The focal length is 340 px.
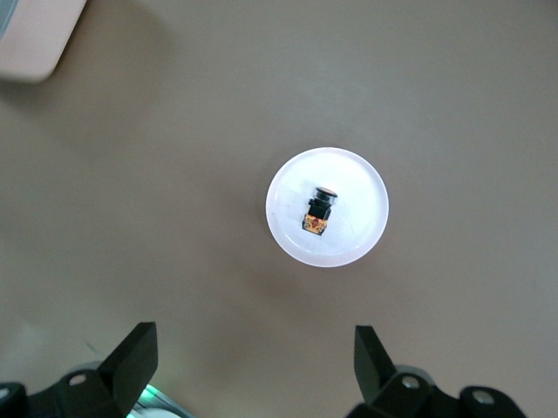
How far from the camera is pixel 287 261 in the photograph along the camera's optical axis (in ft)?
1.831

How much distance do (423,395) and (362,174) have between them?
43.4cm

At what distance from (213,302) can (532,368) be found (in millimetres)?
538

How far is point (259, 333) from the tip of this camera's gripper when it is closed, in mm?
450

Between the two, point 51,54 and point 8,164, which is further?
point 8,164

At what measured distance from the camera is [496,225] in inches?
20.15

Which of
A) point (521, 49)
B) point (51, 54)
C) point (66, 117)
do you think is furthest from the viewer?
point (66, 117)

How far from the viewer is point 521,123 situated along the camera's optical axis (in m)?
0.483

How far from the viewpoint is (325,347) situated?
1.892 ft

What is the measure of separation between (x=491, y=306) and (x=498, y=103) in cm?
31.4

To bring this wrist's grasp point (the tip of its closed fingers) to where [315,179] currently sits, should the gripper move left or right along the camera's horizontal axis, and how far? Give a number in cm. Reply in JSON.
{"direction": "right", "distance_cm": 6.4}

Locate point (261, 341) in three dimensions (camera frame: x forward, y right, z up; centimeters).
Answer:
(58.8, -3.5, -23.0)

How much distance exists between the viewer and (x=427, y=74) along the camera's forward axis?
1.591 ft

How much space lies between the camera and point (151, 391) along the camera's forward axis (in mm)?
626

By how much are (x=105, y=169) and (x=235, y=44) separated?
29.6 centimetres

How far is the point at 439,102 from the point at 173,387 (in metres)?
0.665

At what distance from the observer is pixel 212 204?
0.554 metres

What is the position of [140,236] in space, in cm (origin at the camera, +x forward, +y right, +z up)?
(57.7, -24.1, -4.5)

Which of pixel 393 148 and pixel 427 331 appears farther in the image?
pixel 427 331

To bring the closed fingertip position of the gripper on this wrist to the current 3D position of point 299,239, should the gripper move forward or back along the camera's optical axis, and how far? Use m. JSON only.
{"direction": "forward", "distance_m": 0.380}

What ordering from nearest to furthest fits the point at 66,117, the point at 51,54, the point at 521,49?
the point at 521,49, the point at 51,54, the point at 66,117

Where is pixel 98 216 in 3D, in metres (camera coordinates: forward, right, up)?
(0.578, -0.314, -0.010)

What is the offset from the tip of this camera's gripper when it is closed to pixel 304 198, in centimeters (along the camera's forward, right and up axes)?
(36.9, 4.8, 7.8)

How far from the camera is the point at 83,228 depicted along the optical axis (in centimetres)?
58.6

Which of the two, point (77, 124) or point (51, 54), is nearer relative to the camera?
point (51, 54)

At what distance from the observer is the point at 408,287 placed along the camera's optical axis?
544 mm

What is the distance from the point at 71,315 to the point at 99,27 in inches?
19.80
